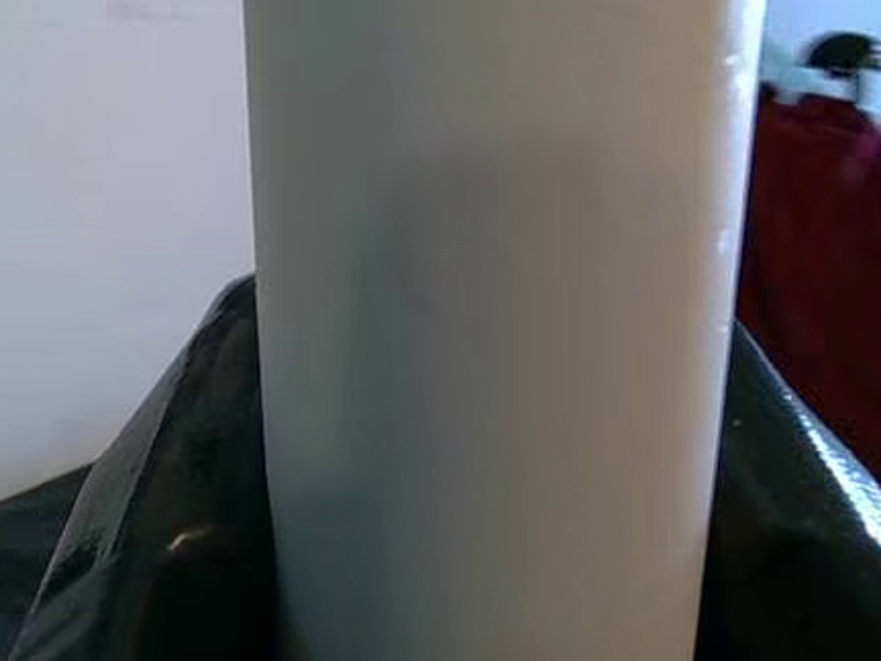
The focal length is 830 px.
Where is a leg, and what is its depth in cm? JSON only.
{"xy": [500, 233], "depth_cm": 5.4}
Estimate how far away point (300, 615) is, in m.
0.061
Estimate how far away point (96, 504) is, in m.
0.062
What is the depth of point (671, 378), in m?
0.056
